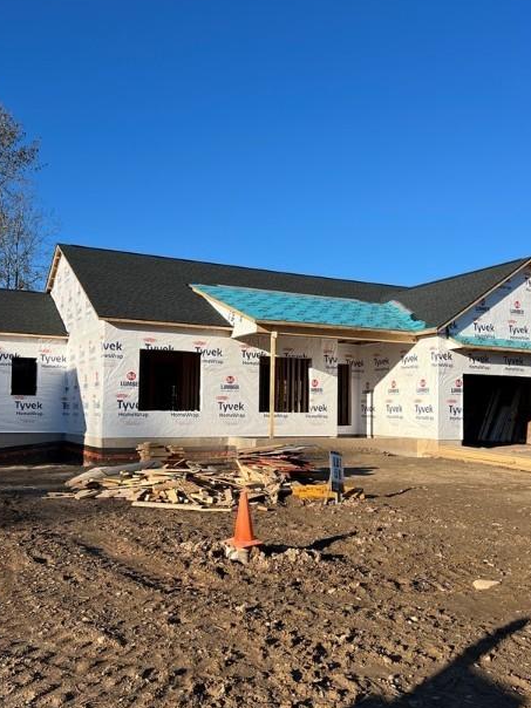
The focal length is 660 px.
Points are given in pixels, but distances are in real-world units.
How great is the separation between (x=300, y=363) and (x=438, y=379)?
4.45m

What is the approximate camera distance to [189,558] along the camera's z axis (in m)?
7.23

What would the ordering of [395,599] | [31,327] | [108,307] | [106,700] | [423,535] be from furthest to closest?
[31,327]
[108,307]
[423,535]
[395,599]
[106,700]

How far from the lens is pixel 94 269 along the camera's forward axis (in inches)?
828

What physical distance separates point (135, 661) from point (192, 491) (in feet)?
22.2

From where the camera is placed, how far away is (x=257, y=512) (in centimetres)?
1020

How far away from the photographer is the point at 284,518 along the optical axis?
9762mm

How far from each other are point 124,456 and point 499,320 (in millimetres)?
12704

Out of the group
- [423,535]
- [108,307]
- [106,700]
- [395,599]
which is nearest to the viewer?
[106,700]

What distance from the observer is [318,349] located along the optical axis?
2169 cm

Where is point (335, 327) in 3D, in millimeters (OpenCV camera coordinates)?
(2059, -764, 19248)

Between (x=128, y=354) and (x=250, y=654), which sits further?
(x=128, y=354)

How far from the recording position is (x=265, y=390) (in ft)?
69.0

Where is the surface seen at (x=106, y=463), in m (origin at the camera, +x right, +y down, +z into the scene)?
(-4.27, 2.95, 17.76)

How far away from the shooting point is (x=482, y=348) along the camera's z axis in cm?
2027

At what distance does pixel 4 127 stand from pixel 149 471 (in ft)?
84.8

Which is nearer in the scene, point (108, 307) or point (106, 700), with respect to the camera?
point (106, 700)

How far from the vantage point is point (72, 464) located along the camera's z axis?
20.2 metres

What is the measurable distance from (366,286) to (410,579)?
2082 centimetres

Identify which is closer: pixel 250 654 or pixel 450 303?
pixel 250 654

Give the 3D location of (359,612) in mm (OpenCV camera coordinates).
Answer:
(786, 2166, 5439)

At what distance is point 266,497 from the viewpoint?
11193 mm

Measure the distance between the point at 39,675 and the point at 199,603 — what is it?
5.53ft
